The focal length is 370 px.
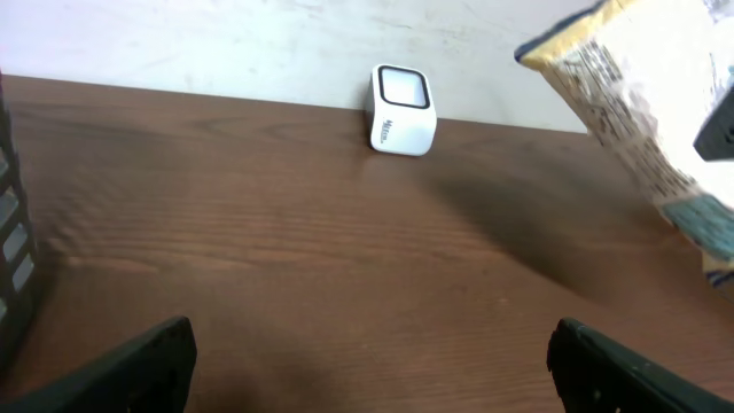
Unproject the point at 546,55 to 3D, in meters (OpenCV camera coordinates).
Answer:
(0.116, -0.099, 0.242)

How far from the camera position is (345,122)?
0.570 m

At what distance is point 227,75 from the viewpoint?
537 mm

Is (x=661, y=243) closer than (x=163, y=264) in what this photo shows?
No

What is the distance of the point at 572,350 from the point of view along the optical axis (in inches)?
3.28

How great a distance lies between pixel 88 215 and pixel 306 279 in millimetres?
194

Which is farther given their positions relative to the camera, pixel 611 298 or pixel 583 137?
pixel 583 137

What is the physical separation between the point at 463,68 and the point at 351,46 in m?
0.198

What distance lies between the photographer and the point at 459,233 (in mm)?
407

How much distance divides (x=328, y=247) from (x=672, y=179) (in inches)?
10.29

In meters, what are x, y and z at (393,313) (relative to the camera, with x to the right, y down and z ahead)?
(0.020, 0.086, 0.301)

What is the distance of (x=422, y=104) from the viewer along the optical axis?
509 millimetres

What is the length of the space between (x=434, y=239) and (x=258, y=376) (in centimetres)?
22.0

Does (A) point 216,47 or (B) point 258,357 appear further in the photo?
(A) point 216,47

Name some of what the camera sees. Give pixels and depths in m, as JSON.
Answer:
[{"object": "bag", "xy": [642, 115], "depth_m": 0.224}, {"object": "scanner", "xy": [401, 110], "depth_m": 0.491}]

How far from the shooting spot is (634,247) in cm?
46.2

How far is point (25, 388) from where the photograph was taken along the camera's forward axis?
0.204 metres

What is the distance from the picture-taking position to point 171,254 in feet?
0.984
